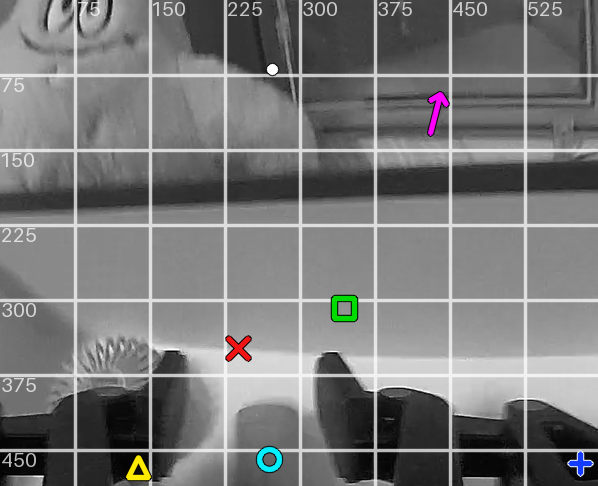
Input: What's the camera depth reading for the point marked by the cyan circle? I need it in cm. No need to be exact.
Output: 23 cm
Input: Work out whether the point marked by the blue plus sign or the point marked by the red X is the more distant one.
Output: The point marked by the red X
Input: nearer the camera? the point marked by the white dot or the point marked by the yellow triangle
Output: The point marked by the yellow triangle
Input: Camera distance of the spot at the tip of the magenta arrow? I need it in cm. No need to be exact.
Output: 34 cm
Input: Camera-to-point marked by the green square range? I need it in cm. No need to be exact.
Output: 24 cm
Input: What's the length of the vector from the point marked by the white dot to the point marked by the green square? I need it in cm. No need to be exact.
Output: 18 cm
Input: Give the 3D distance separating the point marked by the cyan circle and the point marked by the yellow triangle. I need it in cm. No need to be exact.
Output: 14 cm
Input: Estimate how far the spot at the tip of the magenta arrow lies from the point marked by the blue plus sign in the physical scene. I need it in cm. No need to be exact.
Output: 30 cm
